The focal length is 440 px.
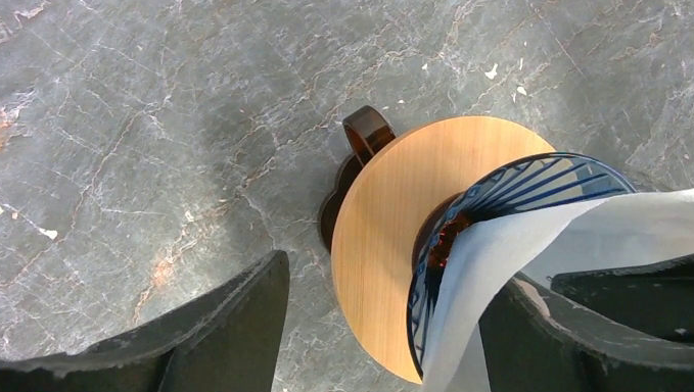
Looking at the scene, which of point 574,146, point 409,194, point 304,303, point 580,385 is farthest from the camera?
point 574,146

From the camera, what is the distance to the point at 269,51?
250mm

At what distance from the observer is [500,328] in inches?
4.38

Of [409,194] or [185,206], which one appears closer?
[409,194]

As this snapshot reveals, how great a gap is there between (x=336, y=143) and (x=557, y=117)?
15.5 centimetres

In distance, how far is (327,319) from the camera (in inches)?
10.84

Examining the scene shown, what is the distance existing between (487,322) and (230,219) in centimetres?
17.1

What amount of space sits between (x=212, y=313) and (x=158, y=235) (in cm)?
17.3

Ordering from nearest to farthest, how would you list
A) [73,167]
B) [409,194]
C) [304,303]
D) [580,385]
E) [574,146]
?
1. [580,385]
2. [409,194]
3. [73,167]
4. [304,303]
5. [574,146]

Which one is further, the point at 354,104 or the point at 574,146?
the point at 574,146

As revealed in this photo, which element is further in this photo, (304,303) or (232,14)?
(304,303)

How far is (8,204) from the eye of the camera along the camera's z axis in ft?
0.766

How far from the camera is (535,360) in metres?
0.086

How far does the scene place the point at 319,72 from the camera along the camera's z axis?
10.11 inches

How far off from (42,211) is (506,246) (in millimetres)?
230

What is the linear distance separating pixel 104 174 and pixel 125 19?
79 millimetres

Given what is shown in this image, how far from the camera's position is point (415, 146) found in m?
0.177

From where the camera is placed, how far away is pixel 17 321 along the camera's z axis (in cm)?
24.0

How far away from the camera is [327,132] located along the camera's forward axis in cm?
26.2

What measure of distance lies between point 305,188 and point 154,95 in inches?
3.65

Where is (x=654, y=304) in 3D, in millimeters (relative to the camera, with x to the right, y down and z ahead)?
(84, 30, 113)

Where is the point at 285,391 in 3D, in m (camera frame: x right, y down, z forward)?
(-0.038, 0.121, 0.275)

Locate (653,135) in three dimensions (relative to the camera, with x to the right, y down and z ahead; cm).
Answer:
(23.0, -4.6, 31.2)
